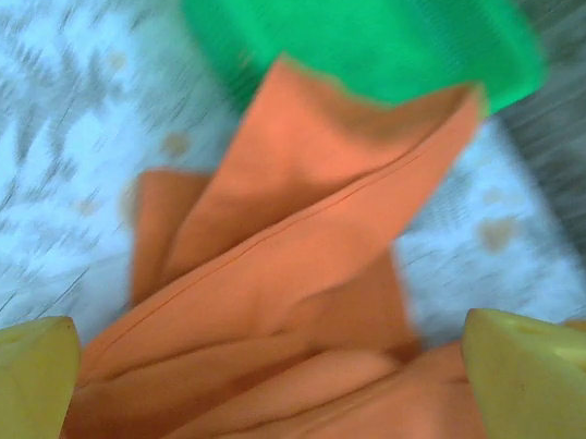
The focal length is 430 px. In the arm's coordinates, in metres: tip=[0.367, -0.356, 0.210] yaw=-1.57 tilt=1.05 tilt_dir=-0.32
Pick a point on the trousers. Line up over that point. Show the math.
Trousers: pixel (310, 243)
Going straight down, the gripper lands at: (123, 379)
Error right in the picture ~ 0.098 m
Error up in the picture ~ 0.078 m
Picture right, in the arm's axes = (cos(yaw), sin(yaw)) = (cos(-1.57), sin(-1.57)) = (0.001, -1.000)
Picture up, in the arm's axes = (-sin(yaw), cos(yaw)) = (1.000, 0.001)
Move = error right * picture right + error up * picture up = 0.098 * (0.001, -1.000) + 0.078 * (1.000, 0.001) = (0.078, -0.098) m
New position = tip + move = (0.367, -0.356) + (0.078, -0.098) = (0.445, -0.454) m
Length of the move = sqrt(0.078**2 + (-0.098)**2) = 0.125 m
Lined up to begin with (within 0.02 m)? 0.125 >= 0.02, so no
